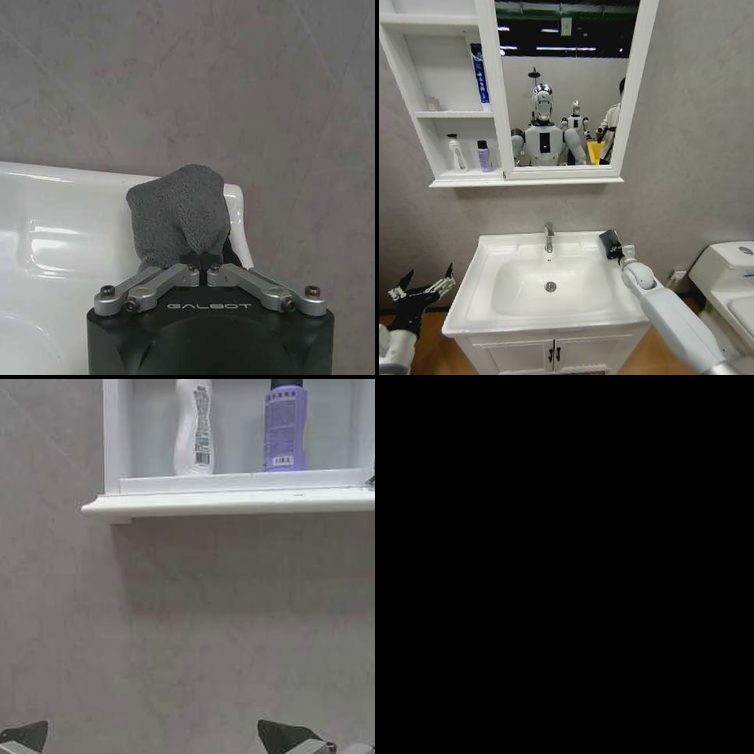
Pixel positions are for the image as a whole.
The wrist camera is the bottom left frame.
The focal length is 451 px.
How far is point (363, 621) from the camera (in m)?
0.55
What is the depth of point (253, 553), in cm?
56.6
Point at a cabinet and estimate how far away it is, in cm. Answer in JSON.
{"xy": [243, 500], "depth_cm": 44.8}
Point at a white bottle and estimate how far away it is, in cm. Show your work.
Position in the image: (194, 413)
Opposite edges: (178, 410), (210, 410)
Apparent size = 210 - 178 = 32 px
Physical size ≈ 3.5 cm
Distance = focal length * physical size / apparent size = 451 * 3.5 / 32 = 49.3 cm
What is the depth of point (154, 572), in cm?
59.5
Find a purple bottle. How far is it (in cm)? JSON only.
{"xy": [286, 416], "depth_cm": 47.1}
